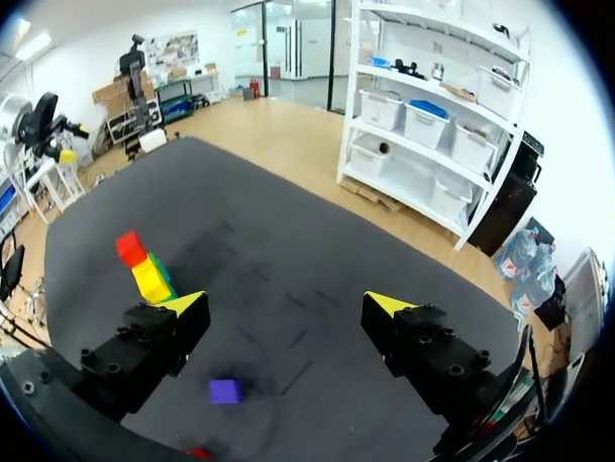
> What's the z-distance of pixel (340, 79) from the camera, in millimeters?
2598 millimeters.
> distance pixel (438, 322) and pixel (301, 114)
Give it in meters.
3.267 meters.
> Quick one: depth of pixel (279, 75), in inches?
123.0 inches.
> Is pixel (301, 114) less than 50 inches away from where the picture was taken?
No.
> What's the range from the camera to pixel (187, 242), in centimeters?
34.8 centimeters.
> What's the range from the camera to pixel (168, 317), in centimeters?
6.8 centimeters.
